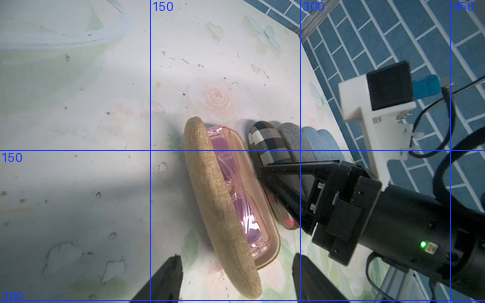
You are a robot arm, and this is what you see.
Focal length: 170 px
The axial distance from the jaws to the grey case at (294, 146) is two hundred millimetres.
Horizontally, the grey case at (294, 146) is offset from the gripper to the right.
